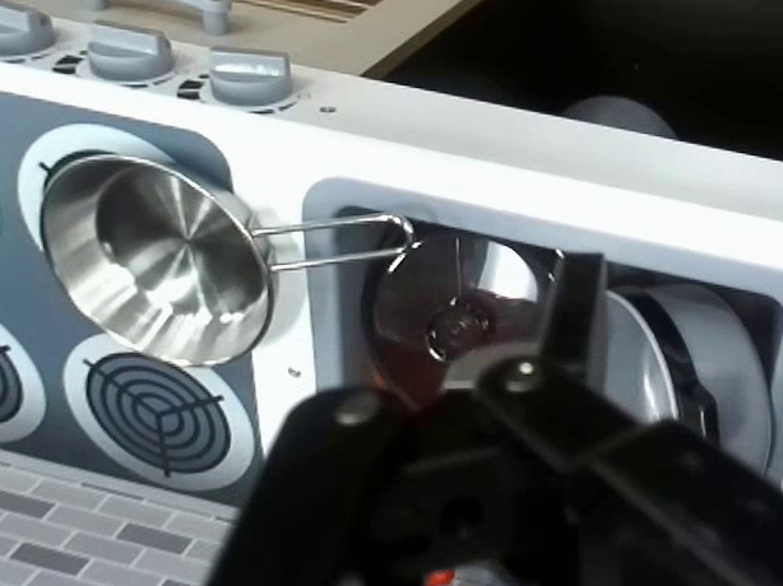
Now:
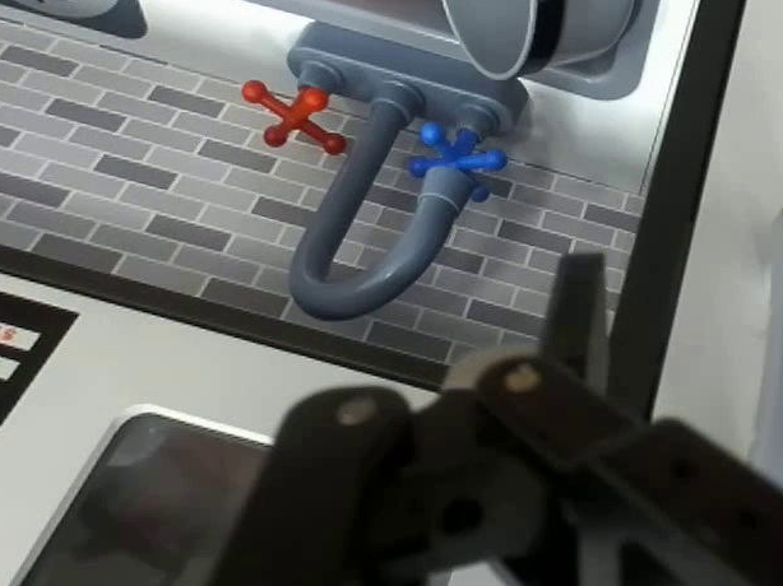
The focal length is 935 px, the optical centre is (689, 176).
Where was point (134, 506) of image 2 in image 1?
out of view
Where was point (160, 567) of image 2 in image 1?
out of view
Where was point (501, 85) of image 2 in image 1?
hidden
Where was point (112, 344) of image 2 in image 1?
out of view
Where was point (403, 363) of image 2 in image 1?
out of view
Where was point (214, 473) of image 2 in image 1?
out of view
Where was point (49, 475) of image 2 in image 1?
out of view
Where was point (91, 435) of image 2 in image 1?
out of view
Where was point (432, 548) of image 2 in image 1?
on the gripper
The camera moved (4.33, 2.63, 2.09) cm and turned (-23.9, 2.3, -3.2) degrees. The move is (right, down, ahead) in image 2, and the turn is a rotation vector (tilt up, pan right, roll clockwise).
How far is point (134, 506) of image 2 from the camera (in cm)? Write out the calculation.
Same point in image 1: out of view, so can't triangulate
Estimated depth ≈ 32.4 cm
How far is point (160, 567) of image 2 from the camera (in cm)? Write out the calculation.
Same point in image 1: out of view, so can't triangulate
Estimated depth ≈ 31.6 cm
